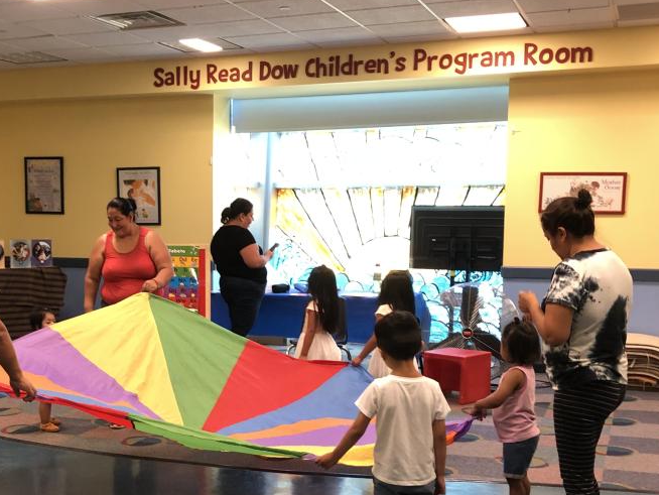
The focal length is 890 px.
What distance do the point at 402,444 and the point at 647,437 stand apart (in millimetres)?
3271

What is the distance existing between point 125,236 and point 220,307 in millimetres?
4411

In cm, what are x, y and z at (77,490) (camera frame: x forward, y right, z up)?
(428, -127, -122)

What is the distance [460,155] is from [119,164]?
3.63 meters

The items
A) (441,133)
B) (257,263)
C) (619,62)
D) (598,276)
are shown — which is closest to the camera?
(598,276)

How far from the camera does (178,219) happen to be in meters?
9.39

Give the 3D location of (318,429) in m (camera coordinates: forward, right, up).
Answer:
(4.07, -0.05, -0.84)

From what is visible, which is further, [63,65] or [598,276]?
[63,65]

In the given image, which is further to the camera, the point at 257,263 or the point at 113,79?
the point at 113,79

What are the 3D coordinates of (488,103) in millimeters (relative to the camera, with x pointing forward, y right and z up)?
(9059, 1520, 1385)

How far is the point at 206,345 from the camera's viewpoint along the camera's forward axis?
462cm

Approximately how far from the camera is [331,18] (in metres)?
7.24

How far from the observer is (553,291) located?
3210 mm

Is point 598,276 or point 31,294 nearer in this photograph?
point 598,276

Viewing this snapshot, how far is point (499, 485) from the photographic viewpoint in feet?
15.2

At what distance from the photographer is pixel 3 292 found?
857 centimetres

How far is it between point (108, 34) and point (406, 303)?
4.30m

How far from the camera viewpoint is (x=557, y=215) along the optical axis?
3.25 metres

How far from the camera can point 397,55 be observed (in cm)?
840

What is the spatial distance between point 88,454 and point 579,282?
3061 mm

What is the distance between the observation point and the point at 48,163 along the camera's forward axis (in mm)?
9714

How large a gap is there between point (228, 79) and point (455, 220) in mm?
2608

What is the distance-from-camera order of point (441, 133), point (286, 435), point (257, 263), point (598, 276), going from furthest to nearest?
1. point (441, 133)
2. point (257, 263)
3. point (286, 435)
4. point (598, 276)
